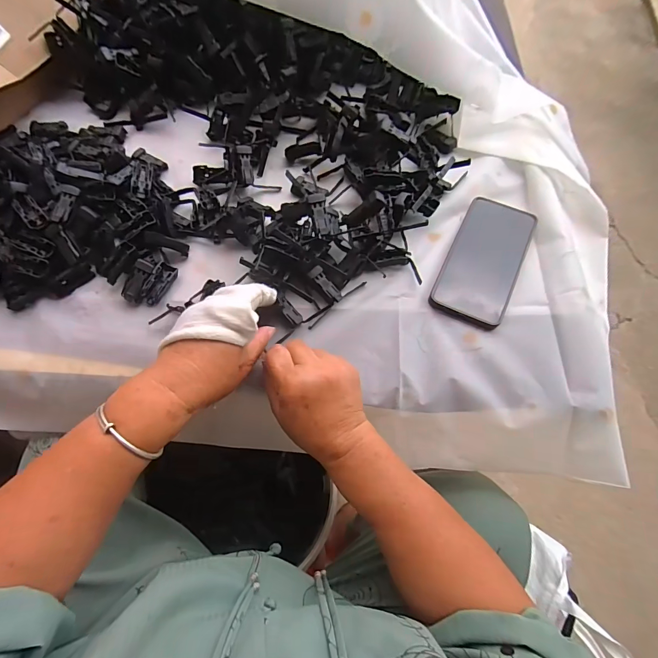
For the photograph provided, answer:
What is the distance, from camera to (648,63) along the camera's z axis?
1.624 meters

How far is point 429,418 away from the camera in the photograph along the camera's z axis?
14.11 inches

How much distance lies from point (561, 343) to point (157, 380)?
387 mm

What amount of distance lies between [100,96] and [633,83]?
1903 mm

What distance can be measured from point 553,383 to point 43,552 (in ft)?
1.443

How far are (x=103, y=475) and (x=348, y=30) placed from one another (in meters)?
0.552

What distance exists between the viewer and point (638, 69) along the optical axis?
1.597 metres

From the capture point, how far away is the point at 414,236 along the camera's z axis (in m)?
0.453

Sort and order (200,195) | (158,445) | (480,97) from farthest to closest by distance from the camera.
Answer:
1. (480,97)
2. (200,195)
3. (158,445)

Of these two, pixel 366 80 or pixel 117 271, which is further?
pixel 366 80

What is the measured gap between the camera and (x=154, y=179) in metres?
0.452

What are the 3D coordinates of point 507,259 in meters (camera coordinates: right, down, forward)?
(0.197, -0.074, 0.426)

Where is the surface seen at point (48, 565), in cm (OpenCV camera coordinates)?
(-18.8, 15.9, 21.5)

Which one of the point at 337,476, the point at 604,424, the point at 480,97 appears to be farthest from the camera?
the point at 480,97

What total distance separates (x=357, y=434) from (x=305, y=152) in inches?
14.90

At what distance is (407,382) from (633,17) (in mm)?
2216

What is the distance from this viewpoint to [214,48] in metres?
0.504

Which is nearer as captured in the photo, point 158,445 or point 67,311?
point 158,445

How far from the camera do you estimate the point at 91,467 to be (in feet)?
0.767

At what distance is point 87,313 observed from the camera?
0.375 meters

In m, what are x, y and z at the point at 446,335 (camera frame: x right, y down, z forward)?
(0.122, 0.010, 0.390)

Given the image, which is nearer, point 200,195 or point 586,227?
point 200,195

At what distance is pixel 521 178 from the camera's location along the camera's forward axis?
0.488 meters
